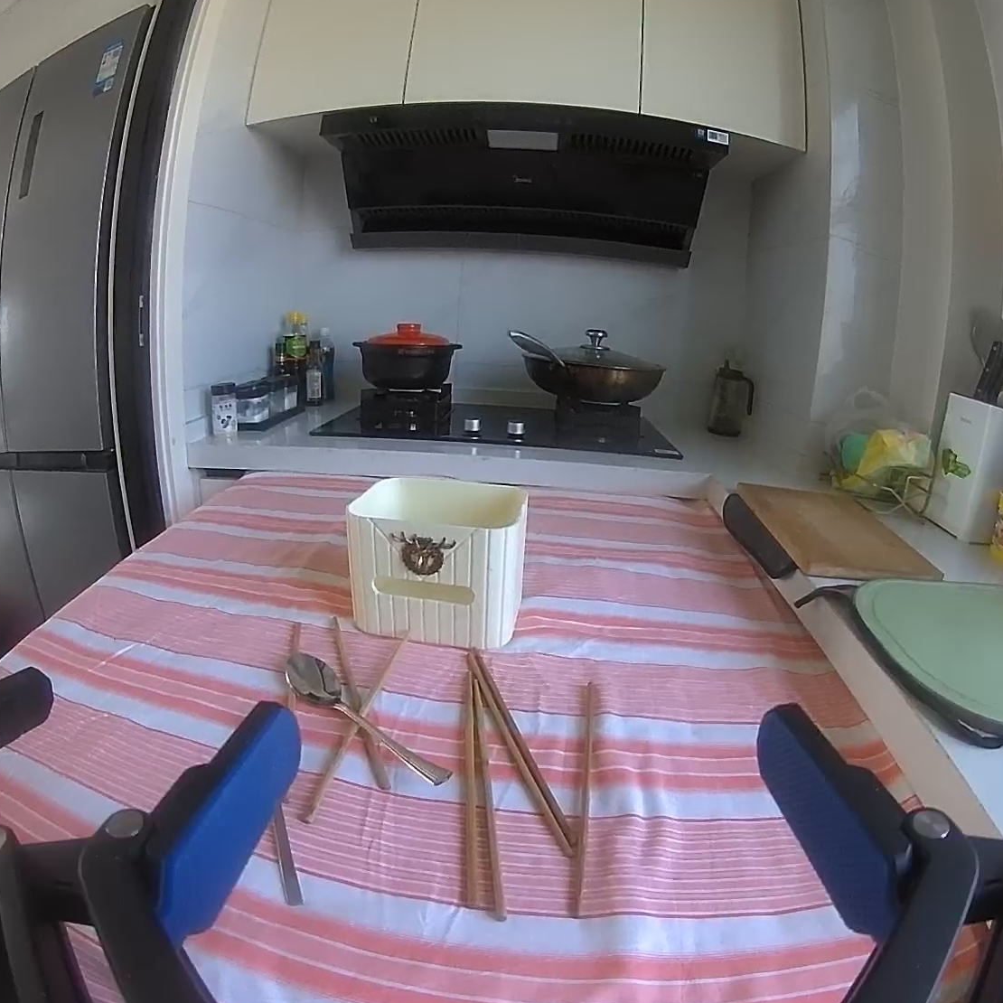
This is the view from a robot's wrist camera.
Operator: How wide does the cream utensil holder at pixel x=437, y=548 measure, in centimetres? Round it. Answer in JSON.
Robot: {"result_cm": 16}
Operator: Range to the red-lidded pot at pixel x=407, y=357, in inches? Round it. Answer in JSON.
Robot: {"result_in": 44}
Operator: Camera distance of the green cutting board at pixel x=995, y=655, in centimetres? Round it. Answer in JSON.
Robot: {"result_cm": 39}
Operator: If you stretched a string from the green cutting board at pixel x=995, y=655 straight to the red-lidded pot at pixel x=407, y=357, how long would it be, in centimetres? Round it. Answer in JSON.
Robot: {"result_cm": 115}
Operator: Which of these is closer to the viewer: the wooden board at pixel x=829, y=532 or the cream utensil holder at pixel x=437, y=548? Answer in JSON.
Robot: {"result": "cream utensil holder"}
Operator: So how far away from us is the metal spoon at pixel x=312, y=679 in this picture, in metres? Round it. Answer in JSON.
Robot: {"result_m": 0.43}
